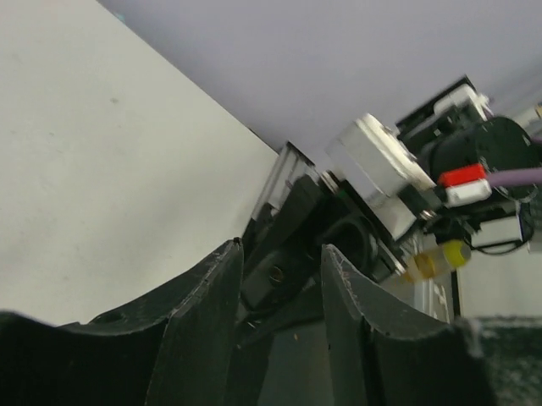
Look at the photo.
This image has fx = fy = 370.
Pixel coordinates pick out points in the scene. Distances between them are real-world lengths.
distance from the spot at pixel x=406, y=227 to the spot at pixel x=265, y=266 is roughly 9.3 cm
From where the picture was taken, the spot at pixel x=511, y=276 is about 244.1 cm away.
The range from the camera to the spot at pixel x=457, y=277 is 281.8 cm.
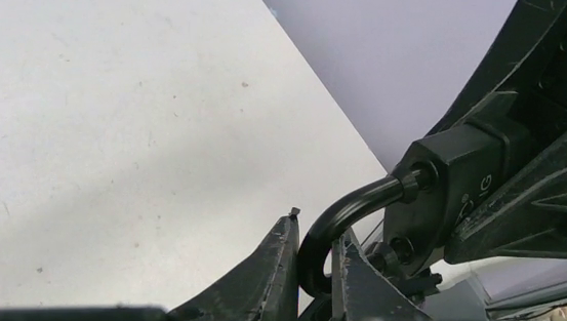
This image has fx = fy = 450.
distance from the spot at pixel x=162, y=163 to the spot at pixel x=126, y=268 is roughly 14.0 cm
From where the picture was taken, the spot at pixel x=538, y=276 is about 78.6 cm away.
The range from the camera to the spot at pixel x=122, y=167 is 53.7 cm.
